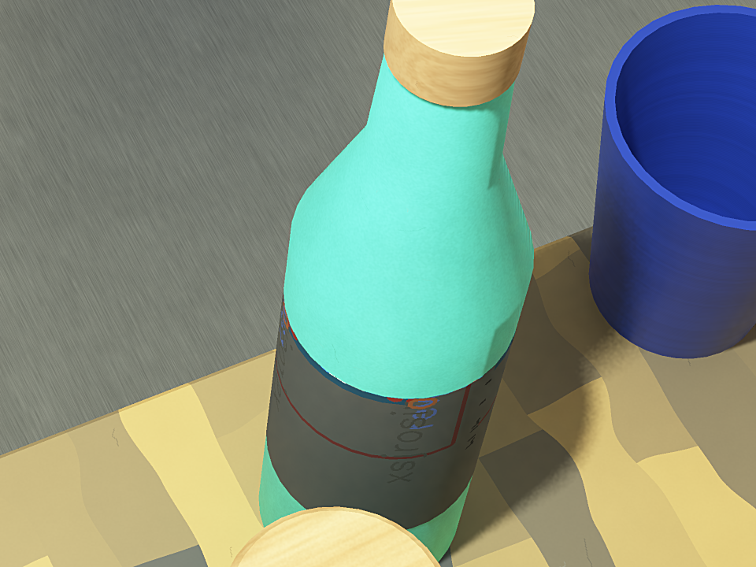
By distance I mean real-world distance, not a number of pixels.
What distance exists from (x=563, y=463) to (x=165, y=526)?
4.80 inches

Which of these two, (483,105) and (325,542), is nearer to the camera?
(483,105)

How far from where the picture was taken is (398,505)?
0.588 meters

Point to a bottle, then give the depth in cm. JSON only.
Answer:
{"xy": [405, 282], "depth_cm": 50.6}

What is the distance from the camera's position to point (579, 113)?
1.572 meters

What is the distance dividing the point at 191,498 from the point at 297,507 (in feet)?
0.166

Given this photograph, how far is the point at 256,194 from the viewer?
1.505 meters

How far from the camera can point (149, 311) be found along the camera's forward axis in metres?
1.446

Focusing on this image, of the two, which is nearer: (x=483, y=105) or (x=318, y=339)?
(x=483, y=105)

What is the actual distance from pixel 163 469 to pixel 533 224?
0.888 meters

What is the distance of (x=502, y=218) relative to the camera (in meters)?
0.508

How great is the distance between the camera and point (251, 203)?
1.501 m

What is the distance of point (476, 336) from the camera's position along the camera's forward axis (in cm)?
52.1

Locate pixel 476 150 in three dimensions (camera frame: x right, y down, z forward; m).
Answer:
(0.021, -0.029, 0.479)

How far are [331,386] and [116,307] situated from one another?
3.006 feet

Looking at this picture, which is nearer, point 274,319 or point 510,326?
point 510,326

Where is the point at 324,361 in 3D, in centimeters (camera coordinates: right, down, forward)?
(-1.3, 1.9, 53.7)

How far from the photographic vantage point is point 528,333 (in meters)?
0.688
